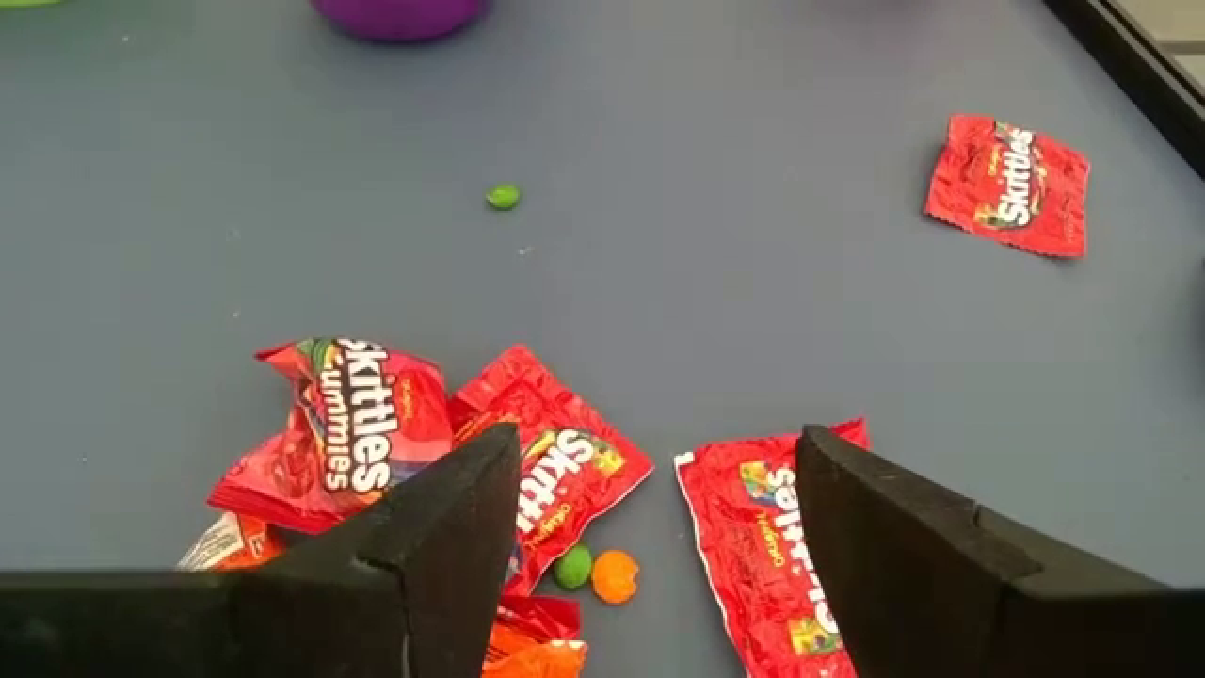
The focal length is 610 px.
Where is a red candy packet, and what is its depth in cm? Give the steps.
Location: (1010, 177)
Edge pixels: (937, 162), (1083, 207)
Size in the image = √((1083 − 937)² + (207 − 162)²) = 153 px
Real size ≈ 7.3 cm
Depth = focal length × real size ÷ size in the image = 610 × 7.3 ÷ 153 = 29.1 cm
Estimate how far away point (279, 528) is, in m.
0.191
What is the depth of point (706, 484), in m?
0.218
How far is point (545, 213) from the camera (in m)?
0.291
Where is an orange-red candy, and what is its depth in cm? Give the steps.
Location: (612, 577)
Edge pixels: (610, 603), (619, 549)
Size in the image = √((619 − 610)² + (603 − 549)²) = 55 px
Real size ≈ 1.7 cm
Depth = focal length × real size ÷ size in the image = 610 × 1.7 ÷ 55 = 18.9 cm
